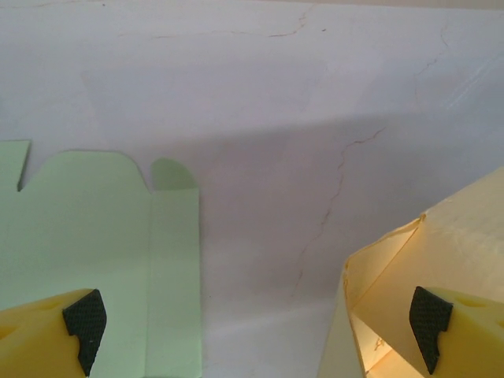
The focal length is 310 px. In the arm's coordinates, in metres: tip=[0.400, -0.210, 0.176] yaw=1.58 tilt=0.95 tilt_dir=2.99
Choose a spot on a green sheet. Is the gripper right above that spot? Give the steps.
Green sheet: at (84, 226)
Where the gripper would land: (213, 331)
Error right in the image: about -0.106 m
Error up in the image: about 0.077 m
Image right, in the arm's axes = (cos(yaw), sin(yaw)) = (cos(1.58), sin(1.58)) = (-0.009, 1.000)
Image up, in the arm's axes = (-sin(yaw), cos(yaw)) = (-1.000, -0.009)
Move = error right * image right + error up * image up = -0.106 * (-0.009, 1.000) + 0.077 * (-1.000, -0.009) = (-0.076, -0.107) m
Goal = tip + move = (0.400, -0.210) + (-0.076, -0.107) = (0.324, -0.317) m
Length of the move = sqrt((-0.076)^2 + (-0.107)^2) = 0.131 m
Lined up (within 0.02 m)? 0.131 >= 0.02, so no
